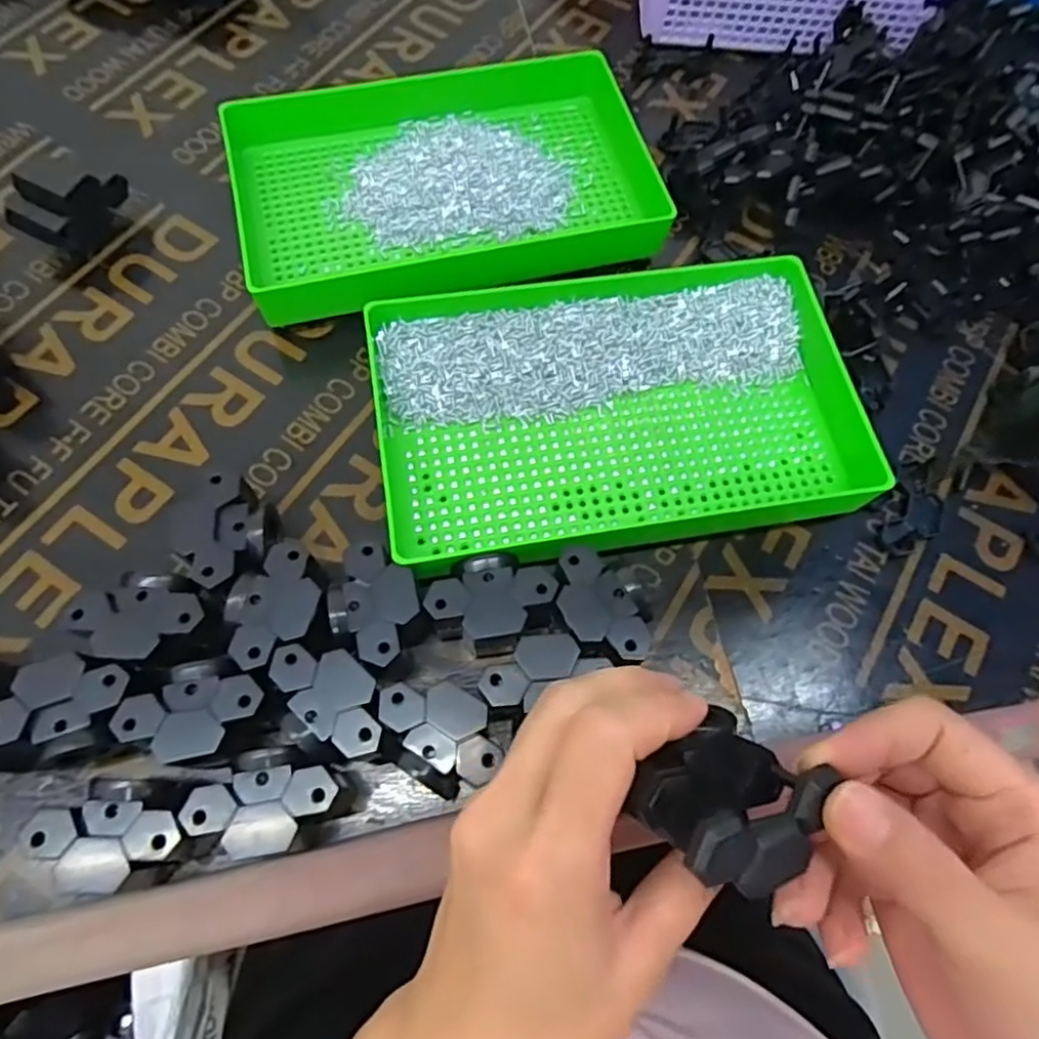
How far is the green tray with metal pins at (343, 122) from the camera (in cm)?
42.2
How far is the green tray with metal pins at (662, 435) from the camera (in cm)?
36.1
